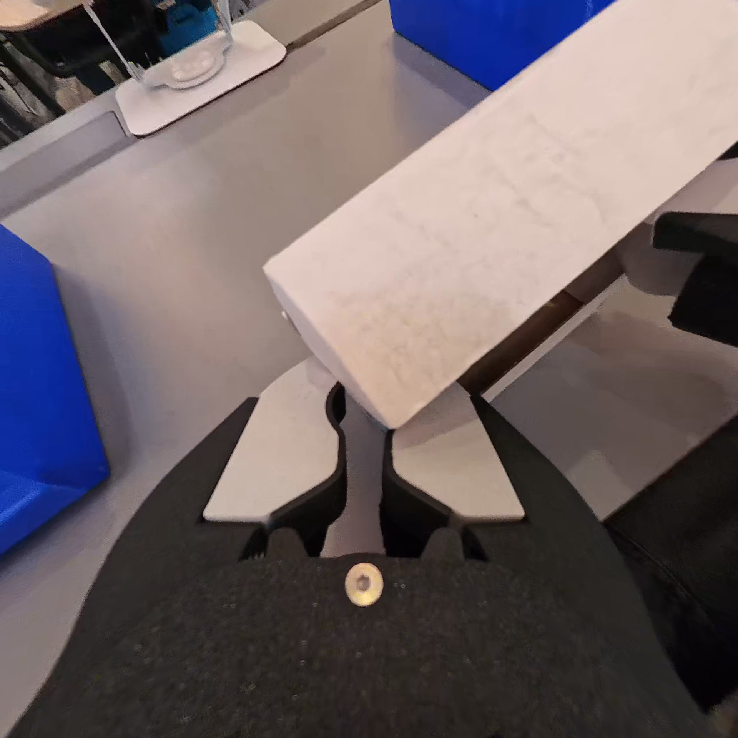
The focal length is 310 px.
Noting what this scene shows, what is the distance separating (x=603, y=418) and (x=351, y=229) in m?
0.177

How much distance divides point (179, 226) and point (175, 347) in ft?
0.464

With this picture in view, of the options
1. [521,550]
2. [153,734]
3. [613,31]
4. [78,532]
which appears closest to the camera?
[153,734]

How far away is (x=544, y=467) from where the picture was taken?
0.072 metres

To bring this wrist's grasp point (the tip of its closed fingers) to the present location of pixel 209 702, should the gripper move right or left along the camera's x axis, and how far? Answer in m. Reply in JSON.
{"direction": "left", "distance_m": 0.018}

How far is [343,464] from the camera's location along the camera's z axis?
0.074 meters

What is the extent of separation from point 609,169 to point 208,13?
2.464 meters

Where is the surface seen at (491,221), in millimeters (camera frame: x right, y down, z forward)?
(30, -36, 76)

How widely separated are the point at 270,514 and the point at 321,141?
1.208 ft

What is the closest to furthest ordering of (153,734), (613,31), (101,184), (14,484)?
1. (153,734)
2. (613,31)
3. (14,484)
4. (101,184)

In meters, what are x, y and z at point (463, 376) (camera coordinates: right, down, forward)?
(0.053, 0.004, 0.173)

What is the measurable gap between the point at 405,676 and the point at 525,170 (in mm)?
103

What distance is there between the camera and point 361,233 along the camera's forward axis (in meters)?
0.075

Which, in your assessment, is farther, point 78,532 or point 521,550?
point 78,532

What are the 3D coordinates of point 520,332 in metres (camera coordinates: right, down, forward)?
(0.082, -0.020, 0.167)

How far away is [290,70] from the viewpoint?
1.265 feet

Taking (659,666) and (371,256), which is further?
(371,256)

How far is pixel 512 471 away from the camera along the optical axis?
7.2cm

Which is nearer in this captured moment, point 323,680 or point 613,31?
point 323,680

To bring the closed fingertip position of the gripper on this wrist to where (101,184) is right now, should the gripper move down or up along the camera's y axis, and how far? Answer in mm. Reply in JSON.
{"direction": "up", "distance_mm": 206}

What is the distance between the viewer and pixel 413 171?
77mm

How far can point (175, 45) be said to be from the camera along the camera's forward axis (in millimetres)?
1581

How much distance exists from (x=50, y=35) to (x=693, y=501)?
213.0cm

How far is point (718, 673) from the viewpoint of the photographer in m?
0.175

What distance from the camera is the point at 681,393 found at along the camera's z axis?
0.170 metres

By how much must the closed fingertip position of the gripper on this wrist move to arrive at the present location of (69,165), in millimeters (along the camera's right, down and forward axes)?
(-379, -250, 251)

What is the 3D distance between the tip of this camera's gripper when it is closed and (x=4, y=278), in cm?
29.8
